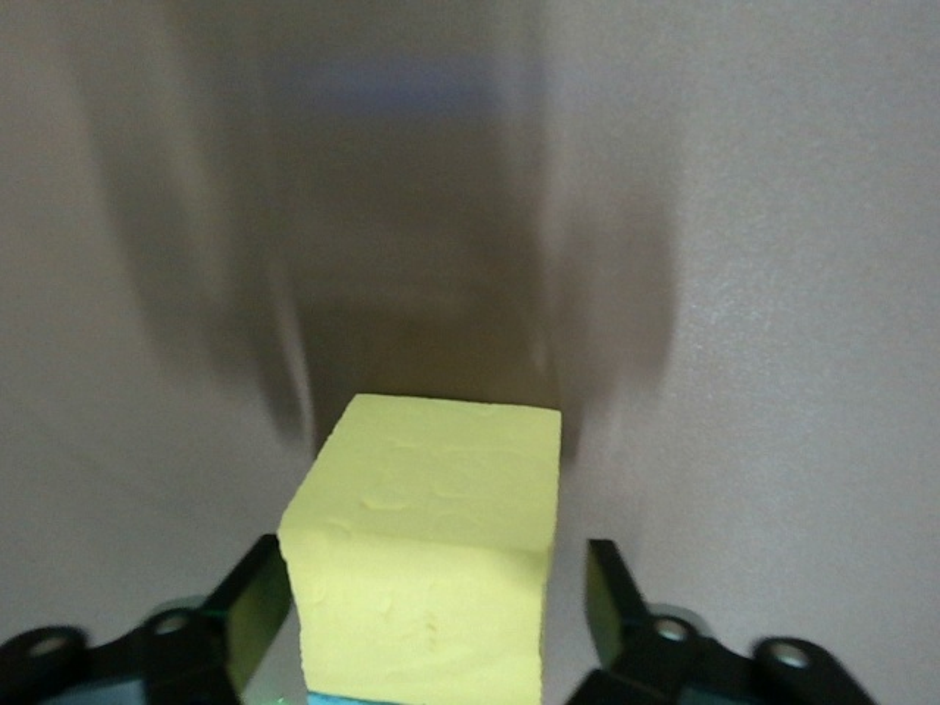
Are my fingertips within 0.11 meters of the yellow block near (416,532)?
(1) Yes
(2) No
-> 1
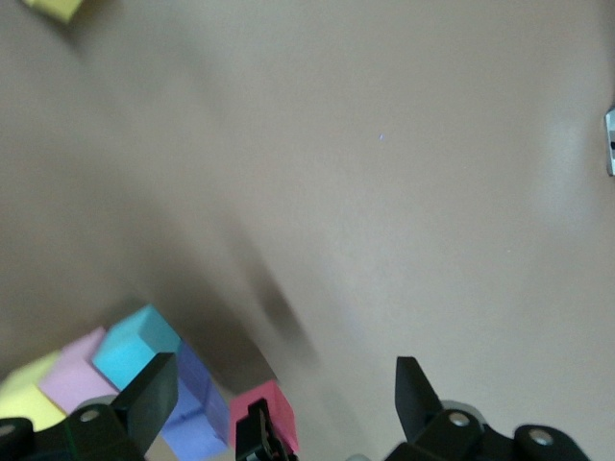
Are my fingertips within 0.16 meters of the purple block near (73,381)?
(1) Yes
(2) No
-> 2
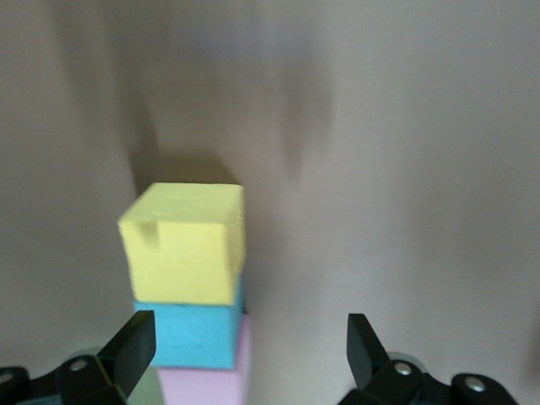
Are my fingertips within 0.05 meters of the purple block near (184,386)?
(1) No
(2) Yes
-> 1
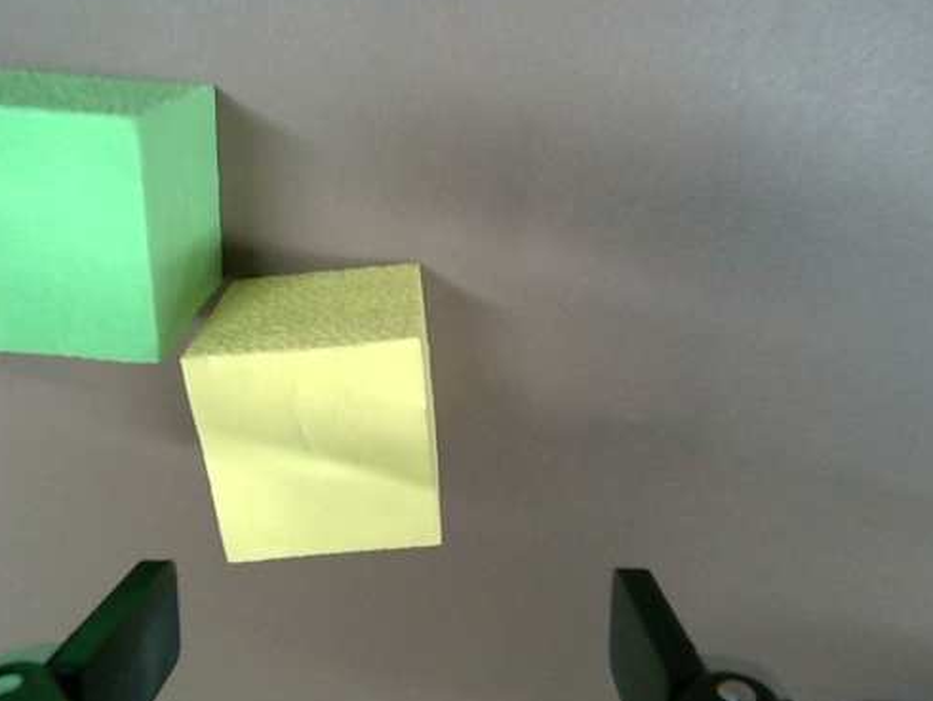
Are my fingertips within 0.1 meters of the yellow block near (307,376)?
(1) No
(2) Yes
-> 2
